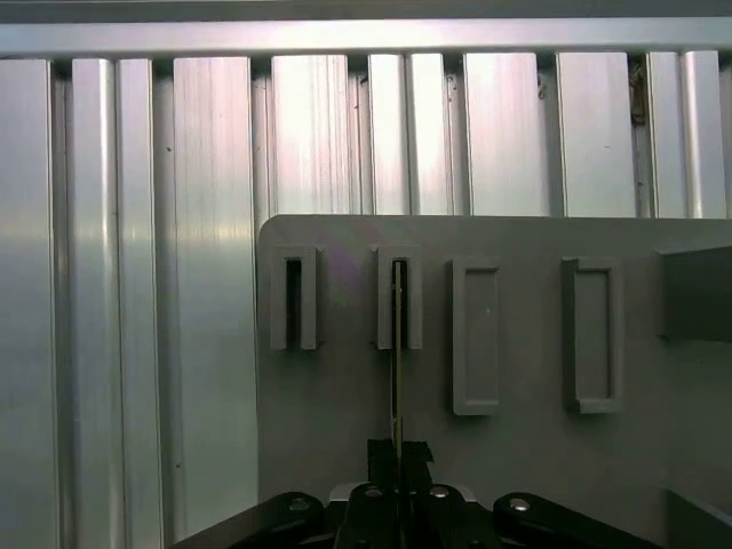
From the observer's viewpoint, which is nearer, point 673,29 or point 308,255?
point 308,255

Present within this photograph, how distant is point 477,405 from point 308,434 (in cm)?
6.5

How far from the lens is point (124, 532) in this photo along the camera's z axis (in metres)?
0.177

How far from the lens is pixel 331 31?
0.186 metres

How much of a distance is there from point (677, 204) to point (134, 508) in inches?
10.04

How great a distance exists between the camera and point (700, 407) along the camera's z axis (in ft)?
0.590

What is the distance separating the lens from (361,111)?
188mm

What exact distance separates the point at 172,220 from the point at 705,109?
9.03 inches

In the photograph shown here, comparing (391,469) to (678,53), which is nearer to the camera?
(391,469)

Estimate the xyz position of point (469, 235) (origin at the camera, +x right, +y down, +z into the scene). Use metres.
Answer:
(0.041, -0.018, 0.177)

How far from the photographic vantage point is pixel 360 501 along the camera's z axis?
11.0 centimetres

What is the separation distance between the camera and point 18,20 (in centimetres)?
18.0

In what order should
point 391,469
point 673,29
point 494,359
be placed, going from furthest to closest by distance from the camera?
1. point 673,29
2. point 494,359
3. point 391,469

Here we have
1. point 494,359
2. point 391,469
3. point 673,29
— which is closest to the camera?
point 391,469

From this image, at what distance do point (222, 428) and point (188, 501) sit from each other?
3.2 centimetres

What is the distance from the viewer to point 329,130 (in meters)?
0.185

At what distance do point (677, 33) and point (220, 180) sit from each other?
20.3cm

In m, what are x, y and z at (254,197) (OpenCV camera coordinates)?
(-0.044, -0.034, 0.183)

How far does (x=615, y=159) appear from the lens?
0.189 m

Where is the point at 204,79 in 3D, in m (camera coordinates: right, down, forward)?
(-0.065, -0.082, 0.184)

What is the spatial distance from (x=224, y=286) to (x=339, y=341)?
5.1 centimetres

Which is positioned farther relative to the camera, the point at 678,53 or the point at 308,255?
the point at 678,53

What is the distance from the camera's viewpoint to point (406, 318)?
6.14 inches
